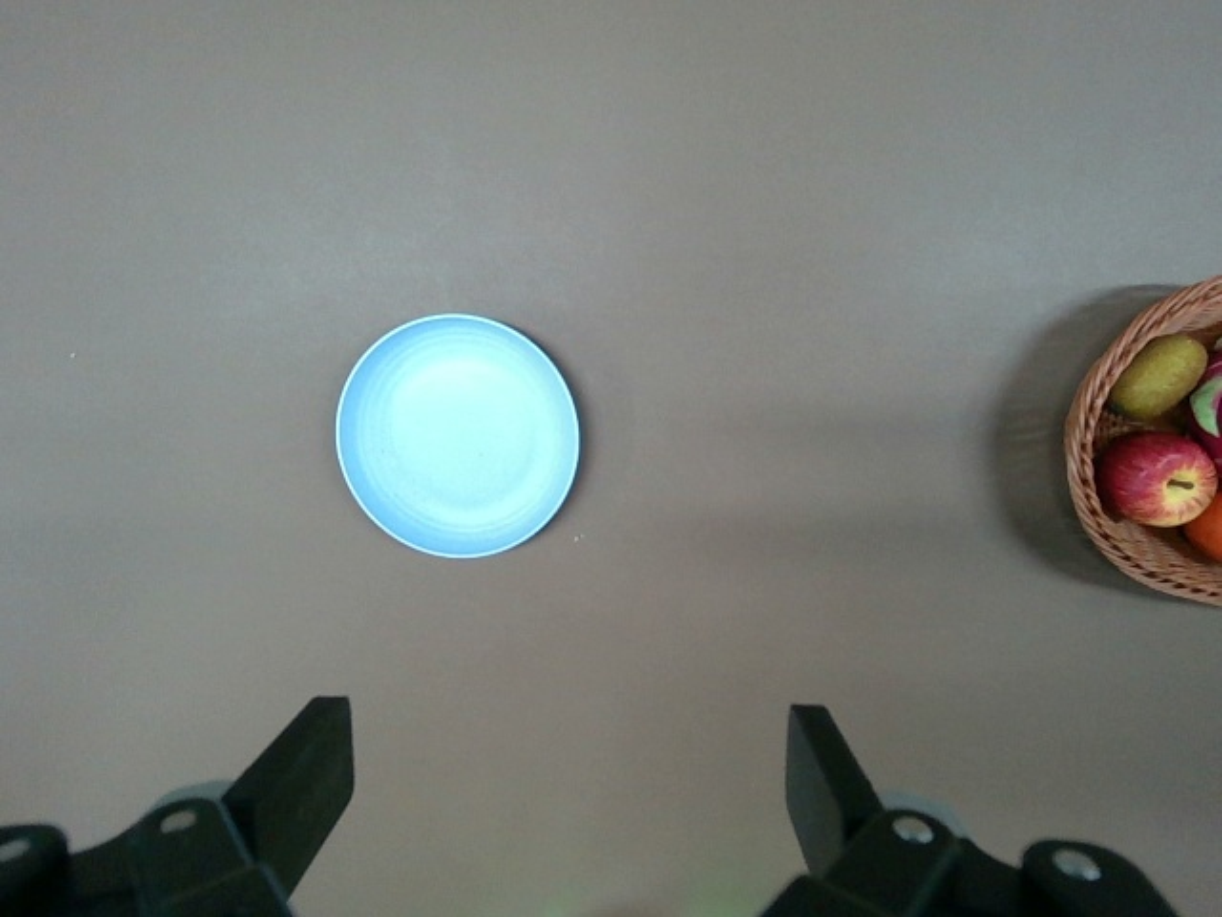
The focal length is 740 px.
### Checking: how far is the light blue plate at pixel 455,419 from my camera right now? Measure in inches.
I'd say 24.3 inches.

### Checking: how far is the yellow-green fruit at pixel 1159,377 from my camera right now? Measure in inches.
I'd say 21.0 inches.

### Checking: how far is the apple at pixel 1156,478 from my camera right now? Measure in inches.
I'd say 21.1 inches.

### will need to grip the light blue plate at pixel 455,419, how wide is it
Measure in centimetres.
Approximately 19.8 centimetres.

